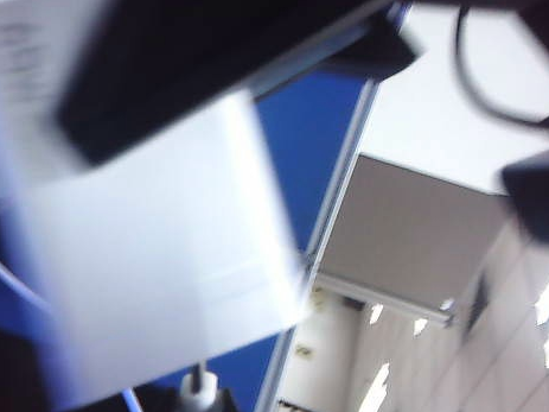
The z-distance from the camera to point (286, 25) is 7.7 cm.
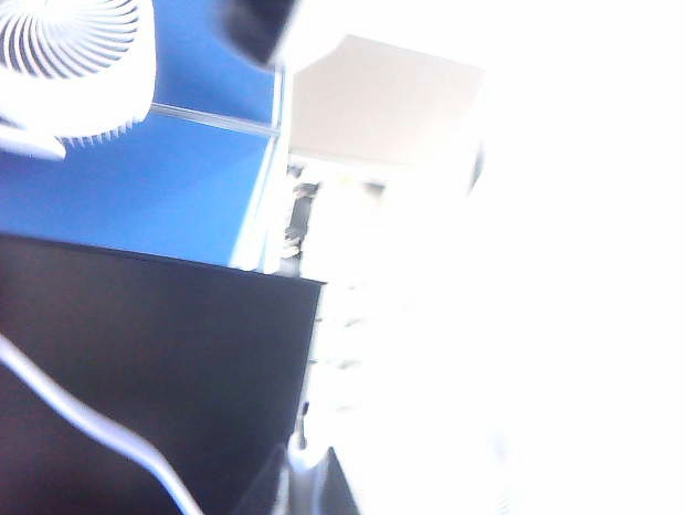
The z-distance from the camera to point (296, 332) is 44.5 cm.
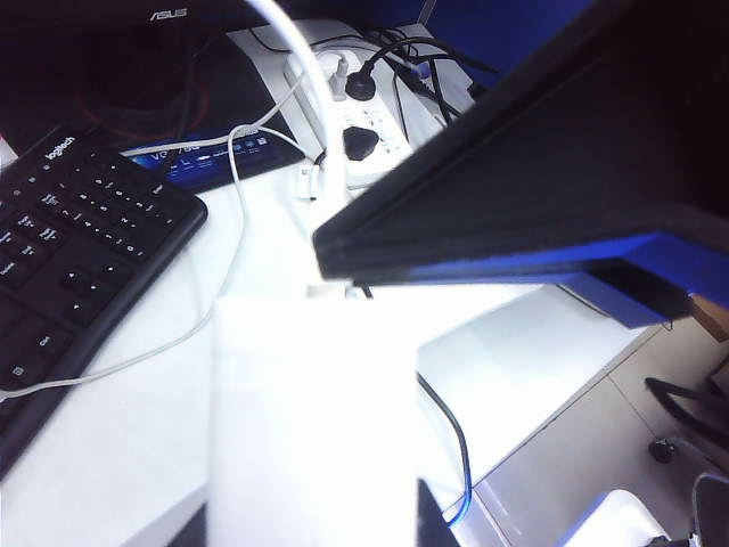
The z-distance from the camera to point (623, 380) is 157.2 cm.
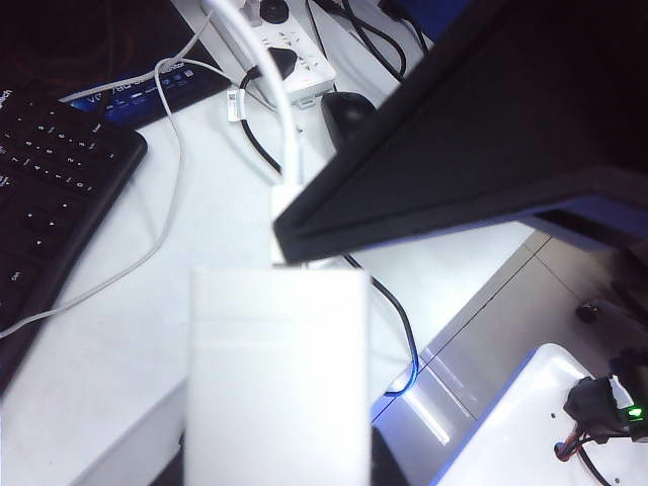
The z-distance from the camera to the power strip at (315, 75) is 54.3 cm.
